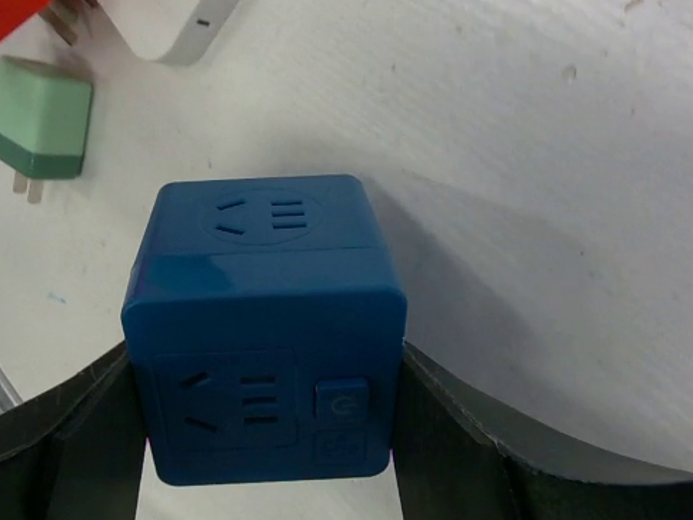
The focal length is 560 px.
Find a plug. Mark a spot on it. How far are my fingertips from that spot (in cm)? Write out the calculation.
Where the fingertips would meet: at (270, 350), depth ~ 14.9 cm
Plug: at (40, 103), depth ~ 23.1 cm
Ahead = object depth - fingertip depth = 23.1 - 14.9 = 8.2 cm
Right of the fingertips ~ -9.6 cm
Down from the fingertips ~ -9.2 cm
Total distance = sqrt(ahead**2 + right**2 + down**2) = sqrt(8.2**2 + (-9.6)**2 + (-9.2)**2) = 15.6 cm
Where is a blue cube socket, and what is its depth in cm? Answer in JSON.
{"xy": [266, 310], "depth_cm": 11.5}
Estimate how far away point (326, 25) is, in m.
0.176
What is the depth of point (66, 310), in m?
0.288
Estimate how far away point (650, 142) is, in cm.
13.3
